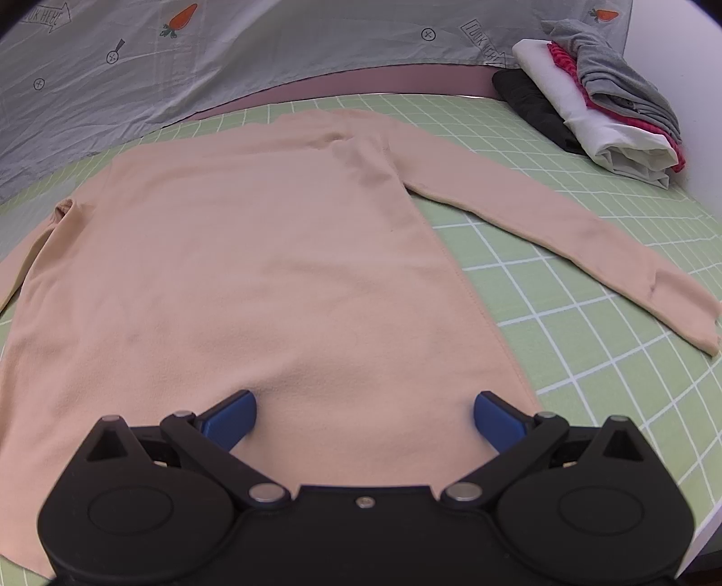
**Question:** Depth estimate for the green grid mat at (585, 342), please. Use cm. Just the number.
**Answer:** 17.5

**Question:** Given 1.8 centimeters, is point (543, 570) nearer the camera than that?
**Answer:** no

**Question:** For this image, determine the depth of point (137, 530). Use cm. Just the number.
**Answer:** 3.7

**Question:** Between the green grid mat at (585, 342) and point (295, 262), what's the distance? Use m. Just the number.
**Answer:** 0.188

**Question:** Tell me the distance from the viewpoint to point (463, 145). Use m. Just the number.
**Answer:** 0.352

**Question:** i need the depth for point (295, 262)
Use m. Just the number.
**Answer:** 0.204

